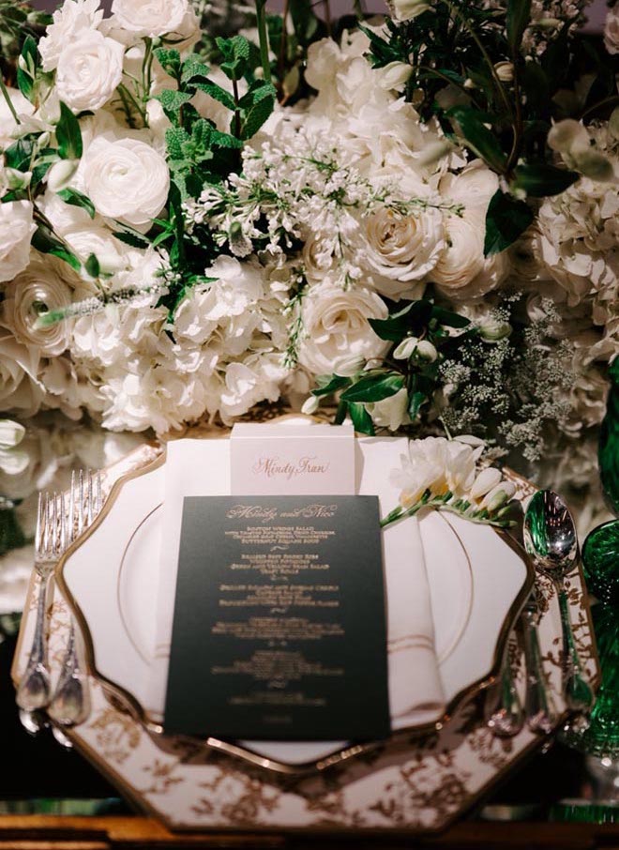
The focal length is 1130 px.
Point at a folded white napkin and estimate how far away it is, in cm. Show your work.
Location: (399, 573)
Endpoints: (168, 492), (432, 632)
Apparent span = √((432 − 168)² + (632 − 492)²) = 299 px
True span ≈ 18.2 cm
Distance from the camera = focal length × true span / apparent span = 1130 × 18.2 / 299 = 68.8 cm
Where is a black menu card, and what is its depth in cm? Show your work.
Location: (279, 621)
Endpoints: (275, 739), (284, 497)
Apparent span = √((284 − 275)² + (739 − 497)²) = 242 px
True span ≈ 14.2 cm
Distance from the camera = focal length × true span / apparent span = 1130 × 14.2 / 242 = 66.3 cm
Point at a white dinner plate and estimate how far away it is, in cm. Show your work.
Location: (134, 573)
Endpoints: (67, 588), (517, 611)
Apparent span = √((517 − 67)² + (611 − 588)²) = 451 px
True span ≈ 26.9 cm
Distance from the camera = focal length × true span / apparent span = 1130 × 26.9 / 451 = 67.4 cm
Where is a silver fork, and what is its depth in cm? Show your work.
Location: (72, 671)
Endpoints: (68, 725), (85, 474)
Apparent span = √((85 − 68)² + (725 − 474)²) = 252 px
True span ≈ 14.3 cm
Distance from the camera = focal length × true span / apparent span = 1130 × 14.3 / 252 = 64.1 cm
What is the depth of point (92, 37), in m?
0.736
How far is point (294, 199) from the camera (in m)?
0.739
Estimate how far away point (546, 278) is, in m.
0.788
